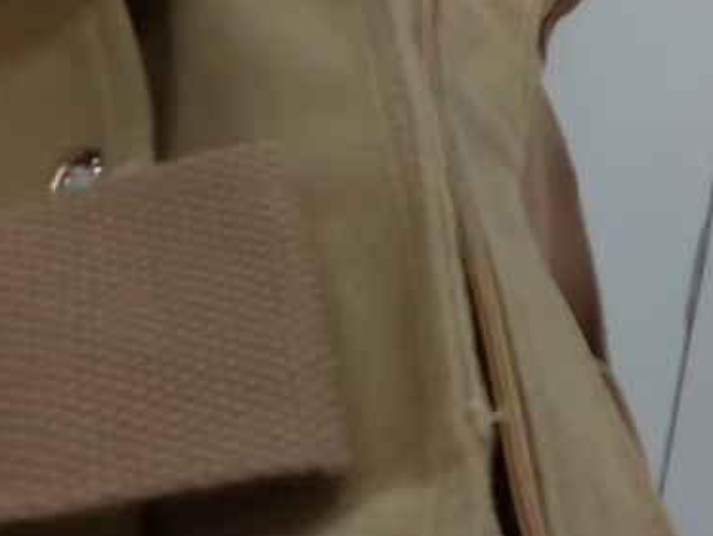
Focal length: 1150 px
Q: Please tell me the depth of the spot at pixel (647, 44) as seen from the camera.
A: 567 mm
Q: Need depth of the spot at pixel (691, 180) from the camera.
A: 540 mm
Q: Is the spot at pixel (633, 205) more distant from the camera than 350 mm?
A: yes
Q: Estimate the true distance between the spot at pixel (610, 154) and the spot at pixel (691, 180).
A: 48 mm
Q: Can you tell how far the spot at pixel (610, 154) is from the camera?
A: 573 mm
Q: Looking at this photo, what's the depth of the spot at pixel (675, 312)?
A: 536 mm
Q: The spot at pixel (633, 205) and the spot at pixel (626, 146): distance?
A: 30 mm
